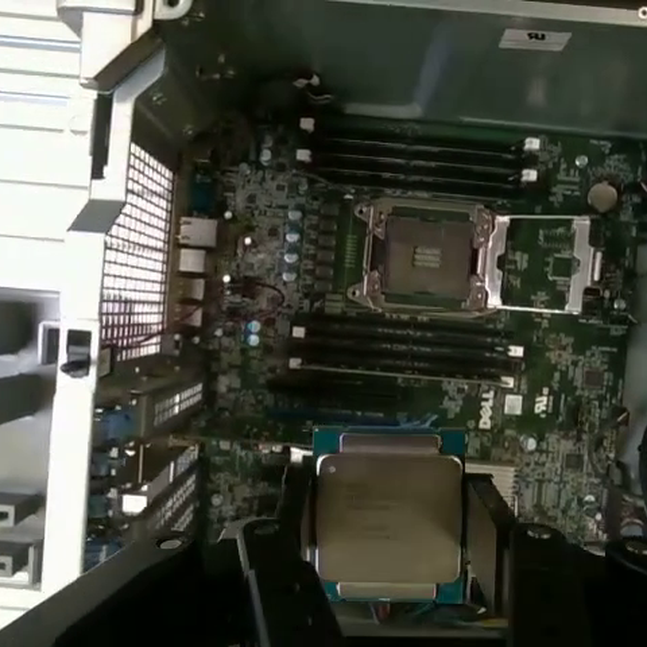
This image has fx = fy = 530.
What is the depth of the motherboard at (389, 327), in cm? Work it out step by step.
Real size: about 29.0 cm
Endpoints: (204, 325), (627, 331)
Size in the image = sqrt((627 - 204)^2 + (331 - 325)^2) = 423 px
Distance = focal length * real size / size in the image = 530 * 29.0 / 423 = 36.3 cm
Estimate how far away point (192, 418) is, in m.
0.335
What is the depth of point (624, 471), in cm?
38.2
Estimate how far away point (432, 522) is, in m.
0.156
